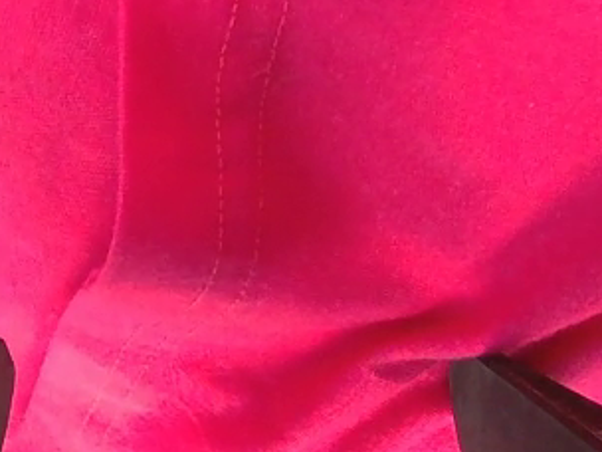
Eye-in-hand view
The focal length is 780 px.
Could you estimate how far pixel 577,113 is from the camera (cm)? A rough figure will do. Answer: 11 cm.
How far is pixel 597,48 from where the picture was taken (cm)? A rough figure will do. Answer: 10 cm.
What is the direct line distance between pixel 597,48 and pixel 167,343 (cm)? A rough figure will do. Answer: 9 cm.
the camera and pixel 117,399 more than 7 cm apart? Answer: Yes.
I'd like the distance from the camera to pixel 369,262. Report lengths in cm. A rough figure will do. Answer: 13 cm.
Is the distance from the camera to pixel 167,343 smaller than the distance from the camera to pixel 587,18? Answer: No.
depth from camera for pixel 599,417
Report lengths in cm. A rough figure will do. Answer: 10 cm.
